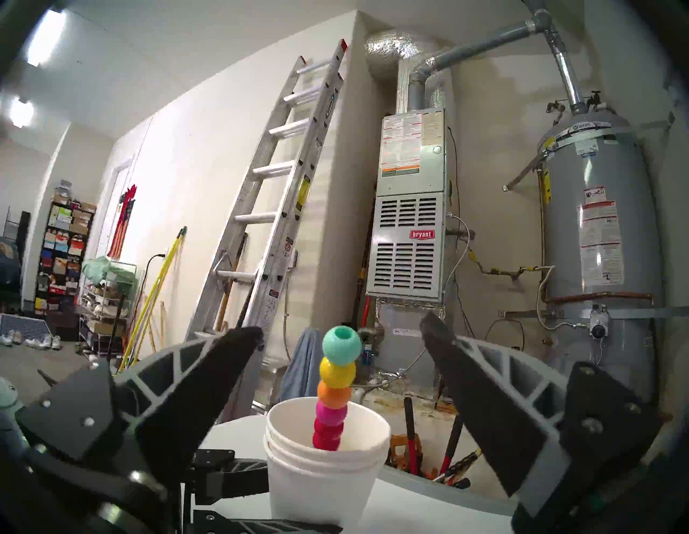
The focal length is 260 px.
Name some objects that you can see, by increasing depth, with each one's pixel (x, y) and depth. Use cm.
1. colorful bead stick: [341, 345], 10.8 cm
2. white paper cup: [307, 483], 13.9 cm
3. red handled tool: [457, 427], 76.1 cm
4. blue gray cloth: [301, 378], 98.3 cm
5. aluminum ladder: [266, 282], 110.8 cm
6. silver duct pipe: [384, 50], 183.8 cm
7. yellow pole: [137, 333], 195.5 cm

